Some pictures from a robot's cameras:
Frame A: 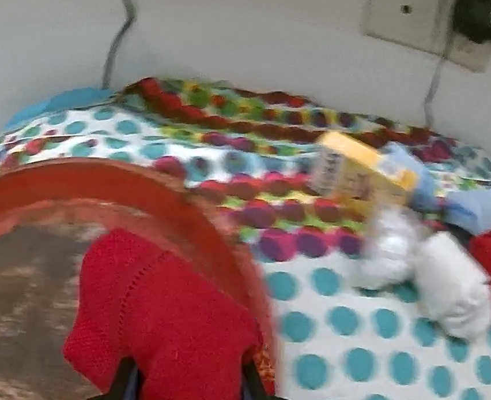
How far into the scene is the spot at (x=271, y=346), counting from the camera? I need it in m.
Close to 0.169 metres.

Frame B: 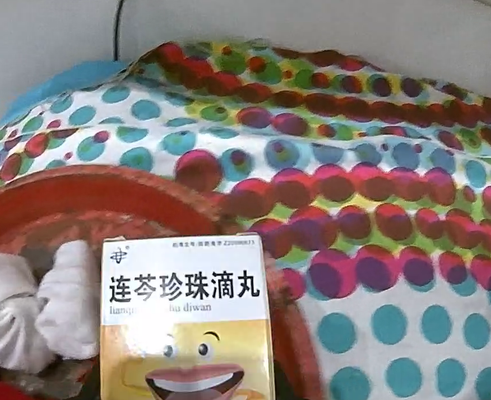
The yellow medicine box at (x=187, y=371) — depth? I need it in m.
Estimated at 0.092 metres.

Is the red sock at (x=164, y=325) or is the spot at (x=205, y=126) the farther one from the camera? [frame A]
The spot at (x=205, y=126) is further.

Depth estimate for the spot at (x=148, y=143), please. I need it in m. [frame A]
About 0.323 metres from the camera.

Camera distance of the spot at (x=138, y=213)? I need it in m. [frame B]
I'd estimate 0.233 metres.

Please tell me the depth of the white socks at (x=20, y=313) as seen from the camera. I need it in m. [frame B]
It's 0.152 metres away.

